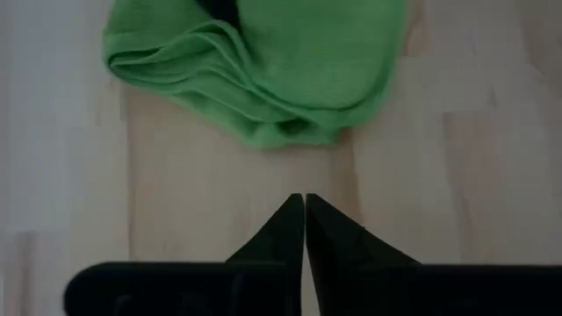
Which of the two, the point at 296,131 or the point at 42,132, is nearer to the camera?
the point at 296,131

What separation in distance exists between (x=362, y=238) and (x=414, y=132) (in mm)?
103

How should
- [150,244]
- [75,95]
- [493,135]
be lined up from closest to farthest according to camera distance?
[493,135] → [150,244] → [75,95]

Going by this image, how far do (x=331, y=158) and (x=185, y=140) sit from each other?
0.09 meters

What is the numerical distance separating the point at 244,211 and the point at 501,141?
0.463 feet

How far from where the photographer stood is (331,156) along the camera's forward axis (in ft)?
0.52

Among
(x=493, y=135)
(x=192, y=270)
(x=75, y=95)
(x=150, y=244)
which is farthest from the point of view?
(x=75, y=95)

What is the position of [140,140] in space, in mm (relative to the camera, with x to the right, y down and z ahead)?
(-91, -13, 179)

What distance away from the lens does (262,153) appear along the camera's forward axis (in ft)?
0.54

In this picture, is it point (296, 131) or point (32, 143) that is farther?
point (32, 143)

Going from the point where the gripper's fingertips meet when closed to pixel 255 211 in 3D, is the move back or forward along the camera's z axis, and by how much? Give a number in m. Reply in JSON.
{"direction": "forward", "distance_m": 0.052}

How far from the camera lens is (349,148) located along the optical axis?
6.18 inches

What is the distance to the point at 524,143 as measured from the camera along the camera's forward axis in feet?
0.47

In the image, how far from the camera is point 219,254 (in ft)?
0.53

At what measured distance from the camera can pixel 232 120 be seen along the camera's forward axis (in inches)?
6.37

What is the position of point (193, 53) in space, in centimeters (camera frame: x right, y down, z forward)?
(-5.1, -6.1, 16.0)

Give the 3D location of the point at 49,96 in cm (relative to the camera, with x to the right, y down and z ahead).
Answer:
(-16.2, -4.4, 19.5)

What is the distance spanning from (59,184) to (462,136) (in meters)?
0.25

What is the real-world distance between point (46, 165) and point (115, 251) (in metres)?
0.08

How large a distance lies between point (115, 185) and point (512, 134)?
22.8cm

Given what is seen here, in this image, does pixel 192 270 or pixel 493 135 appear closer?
pixel 192 270

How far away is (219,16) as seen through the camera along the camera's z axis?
0.494 feet

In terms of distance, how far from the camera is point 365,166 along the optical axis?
15.5 centimetres

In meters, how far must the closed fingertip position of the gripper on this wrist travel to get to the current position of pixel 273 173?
0.06

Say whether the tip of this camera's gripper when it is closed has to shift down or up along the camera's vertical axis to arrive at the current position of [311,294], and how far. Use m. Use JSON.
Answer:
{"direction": "down", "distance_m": 0.053}

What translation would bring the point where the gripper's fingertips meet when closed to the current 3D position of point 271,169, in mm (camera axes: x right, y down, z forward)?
(-17, -14, 53)

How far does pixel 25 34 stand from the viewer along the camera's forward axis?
204 millimetres
